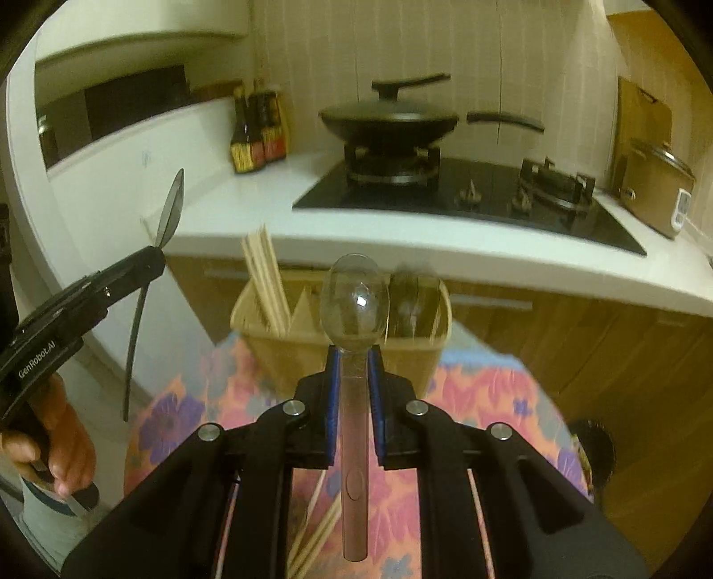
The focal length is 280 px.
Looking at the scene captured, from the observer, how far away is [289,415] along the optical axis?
7.4 centimetres

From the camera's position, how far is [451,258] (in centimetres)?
35.5

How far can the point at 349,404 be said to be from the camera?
0.114 m

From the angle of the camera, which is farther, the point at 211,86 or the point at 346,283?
the point at 211,86

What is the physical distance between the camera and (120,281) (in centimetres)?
9.8

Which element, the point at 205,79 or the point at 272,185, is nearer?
the point at 272,185

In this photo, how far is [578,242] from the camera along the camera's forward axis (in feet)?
1.138

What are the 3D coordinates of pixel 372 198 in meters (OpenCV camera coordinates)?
(0.031, -0.164, 0.472)

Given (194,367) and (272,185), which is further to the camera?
(272,185)

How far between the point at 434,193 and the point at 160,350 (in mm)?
727

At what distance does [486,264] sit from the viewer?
0.345 m

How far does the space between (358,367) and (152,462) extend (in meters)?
0.353

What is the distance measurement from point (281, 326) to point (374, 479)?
0.634 feet

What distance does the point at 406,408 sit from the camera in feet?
0.259

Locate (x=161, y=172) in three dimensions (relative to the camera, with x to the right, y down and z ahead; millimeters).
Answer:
(-457, -277, 482)

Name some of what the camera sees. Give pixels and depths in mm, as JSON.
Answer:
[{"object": "floral cloth", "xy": [481, 392], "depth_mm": 300}, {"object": "tan slatted basket", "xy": [285, 352], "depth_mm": 233}]

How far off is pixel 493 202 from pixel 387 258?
0.243m

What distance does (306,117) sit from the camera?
0.792m
